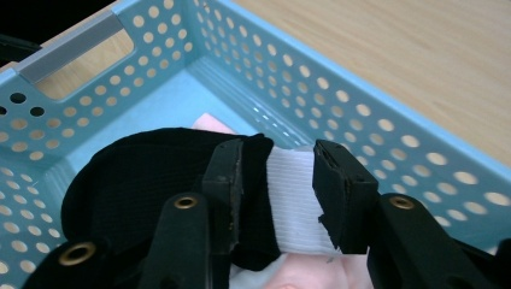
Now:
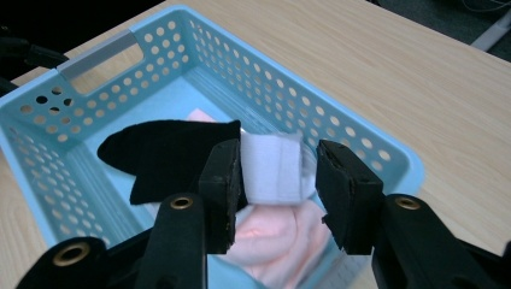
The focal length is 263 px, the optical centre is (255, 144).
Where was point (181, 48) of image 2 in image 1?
[182, 34]
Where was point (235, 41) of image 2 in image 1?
[253, 21]
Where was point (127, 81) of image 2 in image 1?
[114, 79]
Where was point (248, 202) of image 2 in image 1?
[280, 249]
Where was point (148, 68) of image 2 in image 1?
[141, 61]
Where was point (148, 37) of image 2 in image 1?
[139, 21]
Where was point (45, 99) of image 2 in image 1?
[3, 110]
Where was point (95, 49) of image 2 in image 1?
[67, 40]
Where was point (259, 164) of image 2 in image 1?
[293, 194]
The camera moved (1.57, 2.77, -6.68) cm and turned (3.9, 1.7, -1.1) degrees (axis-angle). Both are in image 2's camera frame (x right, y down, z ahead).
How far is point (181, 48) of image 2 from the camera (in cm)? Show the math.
In image 1: (182, 34)
Lens distortion: small
Without the rotation = (182, 34) rotated by (-3.9, -1.7, 1.1) degrees = (177, 52)
Disparity in x = 177 - 181 = -4 px, too small to triangulate
Depth ~ 31.9 cm
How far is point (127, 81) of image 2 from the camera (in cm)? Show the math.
In image 1: (114, 79)
Lens distortion: small
Without the rotation = (114, 79) rotated by (-3.9, -1.7, 1.1) degrees = (107, 94)
Disparity in x = 107 - 127 = -20 px
Pixels from centre = 107 - 255 = -148 px
Depth = (focal length * move right - pixels from centre * move ahead) / disparity = (263 * 1.57 - (-148) * (-6.68)) / (-20) = (412.91 - 988.64) / (-20) = -575.73 / (-20) = 28.8 cm
